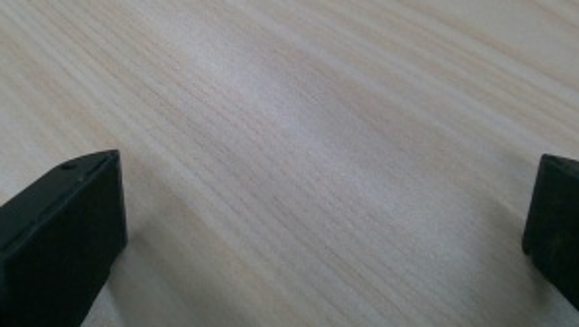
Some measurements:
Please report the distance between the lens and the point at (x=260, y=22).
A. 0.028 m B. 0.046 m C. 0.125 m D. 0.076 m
C

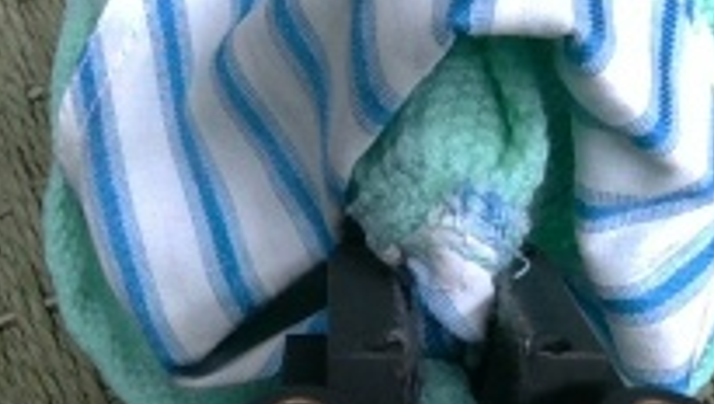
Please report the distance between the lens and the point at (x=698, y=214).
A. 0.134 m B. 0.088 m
B

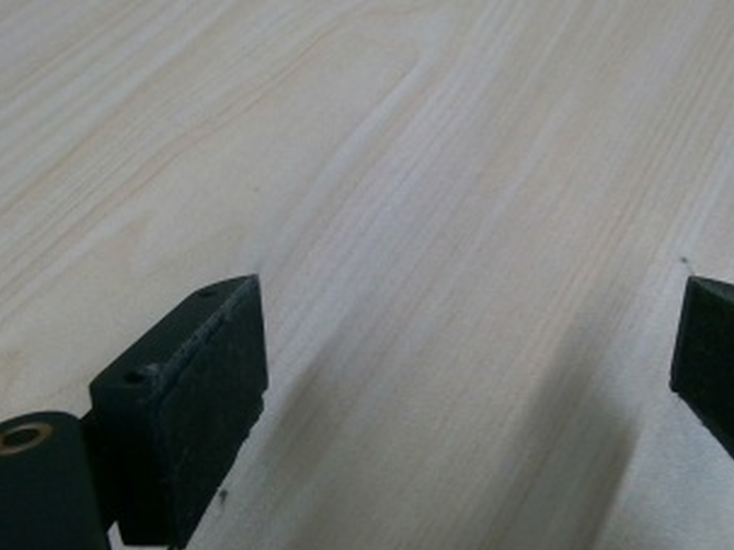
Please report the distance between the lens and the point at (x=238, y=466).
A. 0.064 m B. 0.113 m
B

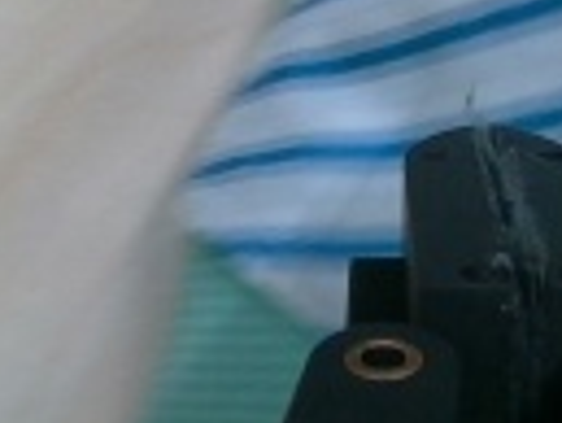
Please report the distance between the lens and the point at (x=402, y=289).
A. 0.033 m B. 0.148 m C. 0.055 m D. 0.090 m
D

